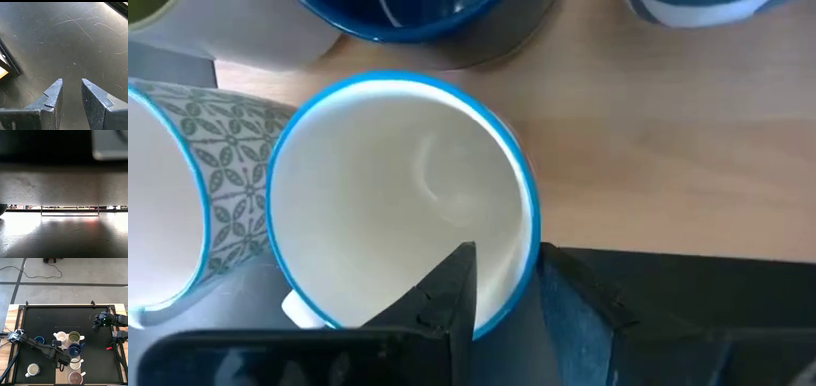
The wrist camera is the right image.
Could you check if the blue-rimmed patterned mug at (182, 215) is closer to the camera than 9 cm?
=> No
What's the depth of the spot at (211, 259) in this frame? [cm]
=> ~12.2 cm
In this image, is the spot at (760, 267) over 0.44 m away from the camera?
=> No
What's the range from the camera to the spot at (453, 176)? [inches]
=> ~6.7 in
